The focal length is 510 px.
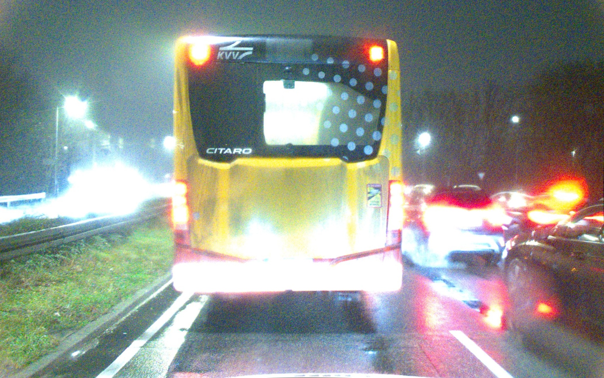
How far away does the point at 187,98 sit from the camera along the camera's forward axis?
5.35 m

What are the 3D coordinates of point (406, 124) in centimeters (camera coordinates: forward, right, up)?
(542, 106, 62)

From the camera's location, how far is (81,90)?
64.2 meters

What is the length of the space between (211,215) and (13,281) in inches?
114

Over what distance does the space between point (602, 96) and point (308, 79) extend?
35.4 meters

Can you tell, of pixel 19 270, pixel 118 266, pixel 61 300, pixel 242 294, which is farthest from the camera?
pixel 118 266

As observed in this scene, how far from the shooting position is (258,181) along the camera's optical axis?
536cm

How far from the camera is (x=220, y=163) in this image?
19.3 ft

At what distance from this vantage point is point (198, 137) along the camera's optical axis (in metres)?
5.35

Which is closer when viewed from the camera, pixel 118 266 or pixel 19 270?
pixel 19 270

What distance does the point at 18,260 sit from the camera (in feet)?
22.7

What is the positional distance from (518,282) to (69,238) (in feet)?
23.1

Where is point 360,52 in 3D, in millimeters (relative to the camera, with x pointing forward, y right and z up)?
(5374, 566, 1341)

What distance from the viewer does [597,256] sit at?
4.91 metres

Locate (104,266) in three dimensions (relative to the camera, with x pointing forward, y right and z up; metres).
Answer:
(8.41, -3.35, -1.27)

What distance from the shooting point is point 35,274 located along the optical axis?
6.79 meters

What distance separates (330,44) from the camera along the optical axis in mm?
5346

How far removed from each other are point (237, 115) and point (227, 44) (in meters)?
0.71

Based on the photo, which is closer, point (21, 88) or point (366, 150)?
point (366, 150)

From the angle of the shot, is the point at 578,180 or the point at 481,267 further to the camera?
the point at 578,180

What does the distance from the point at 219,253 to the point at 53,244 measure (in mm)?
3910

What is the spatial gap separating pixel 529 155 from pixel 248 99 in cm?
3838

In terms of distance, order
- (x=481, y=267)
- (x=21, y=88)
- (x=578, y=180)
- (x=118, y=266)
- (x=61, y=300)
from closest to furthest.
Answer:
1. (x=61, y=300)
2. (x=118, y=266)
3. (x=481, y=267)
4. (x=578, y=180)
5. (x=21, y=88)
